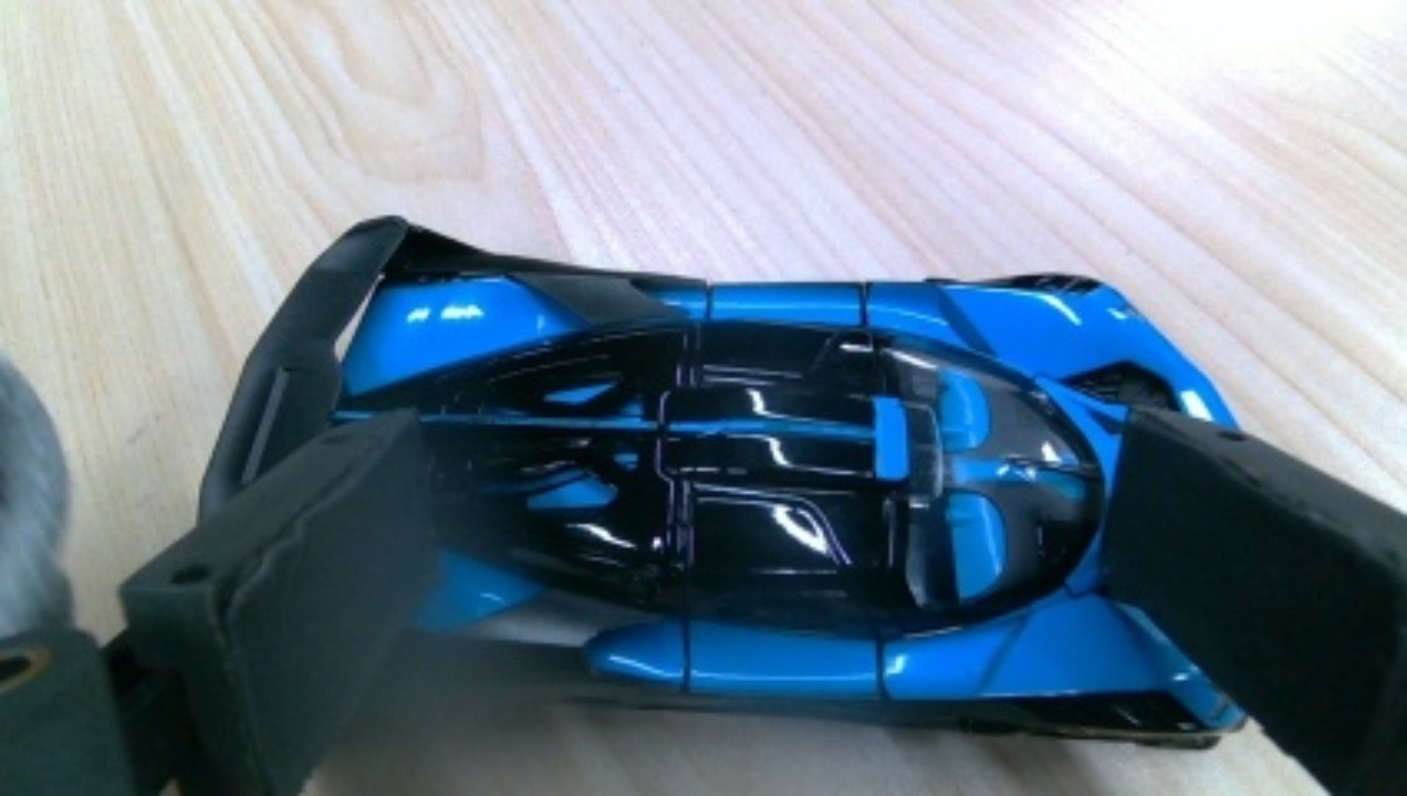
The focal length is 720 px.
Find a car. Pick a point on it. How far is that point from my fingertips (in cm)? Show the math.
Where the fingertips would meet: at (759, 439), depth ≈ 11.2 cm
Car: at (784, 462), depth ≈ 9.1 cm
Ahead = object depth - fingertip depth = 9.1 - 11.2 = -2.1 cm
Right of the fingertips ≈ 0.2 cm
Down from the fingertips ≈ 0.2 cm
Straight-line distance = sqrt(ahead^2 + right^2 + down^2) = sqrt((-2.1)^2 + 0.2^2 + 0.2^2) = 2.1 cm
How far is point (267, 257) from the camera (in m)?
0.153
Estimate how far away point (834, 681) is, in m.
0.090
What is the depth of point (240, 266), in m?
0.152
